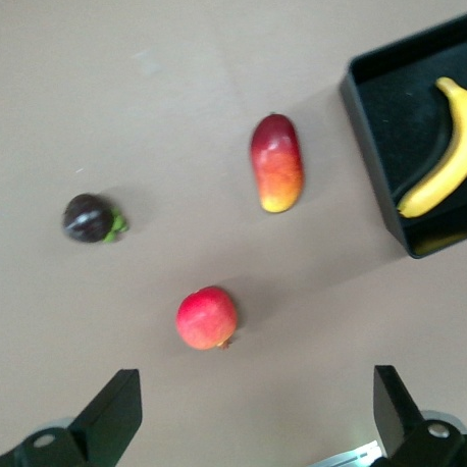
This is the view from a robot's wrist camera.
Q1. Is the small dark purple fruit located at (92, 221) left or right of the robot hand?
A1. Left.

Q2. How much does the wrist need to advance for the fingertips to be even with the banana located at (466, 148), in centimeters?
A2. 34.0 centimeters.

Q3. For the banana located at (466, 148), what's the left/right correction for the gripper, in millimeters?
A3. 237 millimeters to the right.

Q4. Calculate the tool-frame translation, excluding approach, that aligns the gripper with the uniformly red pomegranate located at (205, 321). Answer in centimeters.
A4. 9.1 centimeters to the left and 8.7 centimeters down.

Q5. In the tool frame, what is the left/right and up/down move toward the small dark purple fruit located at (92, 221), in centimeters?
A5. 22.4 centimeters to the left and 4.1 centimeters up.

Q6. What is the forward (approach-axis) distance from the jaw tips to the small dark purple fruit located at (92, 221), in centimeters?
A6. 31.7 centimeters.

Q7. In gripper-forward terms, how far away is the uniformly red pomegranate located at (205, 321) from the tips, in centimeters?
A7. 33.0 centimeters.

